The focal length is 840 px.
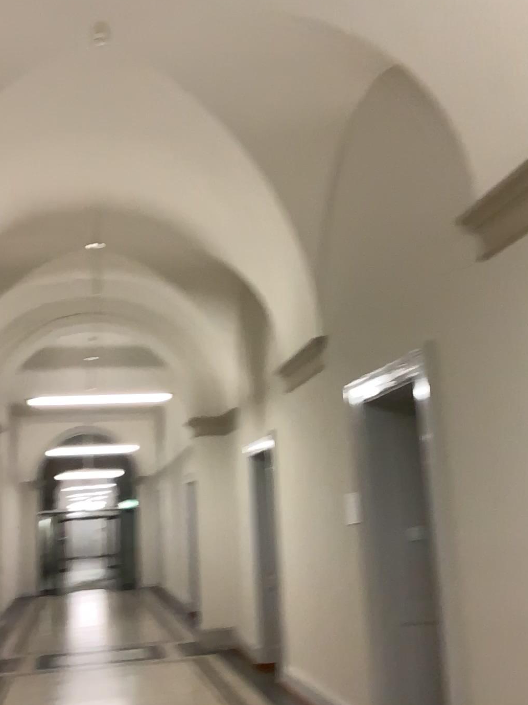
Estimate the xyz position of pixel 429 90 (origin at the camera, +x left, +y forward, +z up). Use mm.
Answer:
(-810, 4157, 1284)

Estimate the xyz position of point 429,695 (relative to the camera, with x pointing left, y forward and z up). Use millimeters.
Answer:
(-877, 4439, -1819)

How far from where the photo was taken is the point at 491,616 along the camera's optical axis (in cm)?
377

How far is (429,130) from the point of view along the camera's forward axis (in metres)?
4.34

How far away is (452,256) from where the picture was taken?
4.23m

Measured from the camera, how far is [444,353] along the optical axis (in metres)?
4.34

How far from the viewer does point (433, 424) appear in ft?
14.4

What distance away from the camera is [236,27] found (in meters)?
4.98

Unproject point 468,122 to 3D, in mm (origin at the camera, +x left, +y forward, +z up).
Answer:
(-969, 4019, 1091)

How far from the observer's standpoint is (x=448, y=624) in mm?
4187

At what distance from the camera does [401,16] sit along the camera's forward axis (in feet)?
13.5

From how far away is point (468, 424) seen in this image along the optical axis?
4143mm
